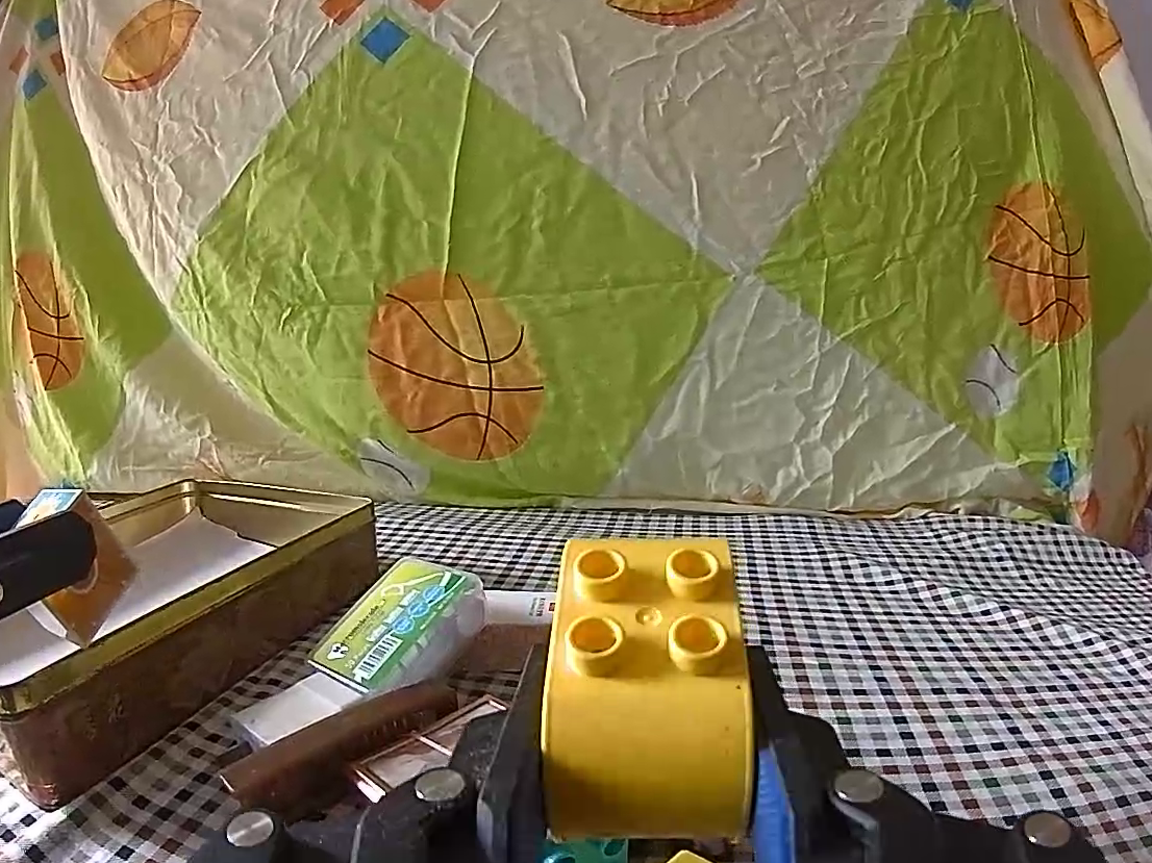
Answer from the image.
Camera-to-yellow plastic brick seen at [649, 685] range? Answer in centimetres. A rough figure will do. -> Approximately 9 centimeters.
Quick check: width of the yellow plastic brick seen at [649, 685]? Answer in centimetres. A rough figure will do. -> Best guess: 3 centimeters.
